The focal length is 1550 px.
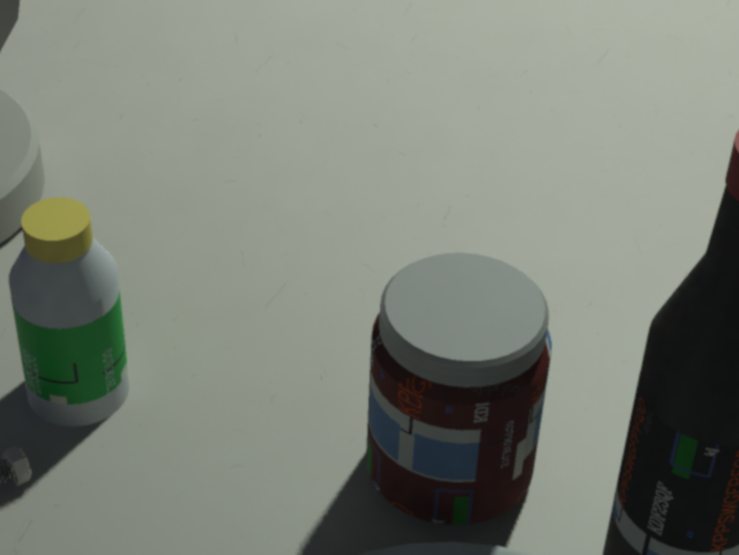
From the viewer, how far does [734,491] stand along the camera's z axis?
1.962 feet

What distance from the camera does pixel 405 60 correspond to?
97.2cm

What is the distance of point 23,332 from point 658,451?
0.290 m

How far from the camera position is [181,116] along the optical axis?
92.1 cm

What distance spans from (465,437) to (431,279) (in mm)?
69

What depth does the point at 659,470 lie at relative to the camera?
1.975 feet

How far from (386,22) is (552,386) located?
0.335 m

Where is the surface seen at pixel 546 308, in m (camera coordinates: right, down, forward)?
(0.074, 0.013, 0.654)

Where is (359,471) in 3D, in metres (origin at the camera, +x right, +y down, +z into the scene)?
(-0.005, 0.089, 0.717)

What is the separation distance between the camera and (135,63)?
0.962 metres

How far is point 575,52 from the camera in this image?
984 mm

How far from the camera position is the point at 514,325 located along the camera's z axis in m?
0.644

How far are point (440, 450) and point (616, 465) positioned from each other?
110mm

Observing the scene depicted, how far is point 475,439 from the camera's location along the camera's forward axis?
651mm

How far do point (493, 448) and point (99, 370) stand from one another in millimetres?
188

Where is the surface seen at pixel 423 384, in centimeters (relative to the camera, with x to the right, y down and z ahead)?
(2.2, 4.4, 64.0)

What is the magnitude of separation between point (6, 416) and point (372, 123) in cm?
30.0

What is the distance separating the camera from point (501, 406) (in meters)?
0.642
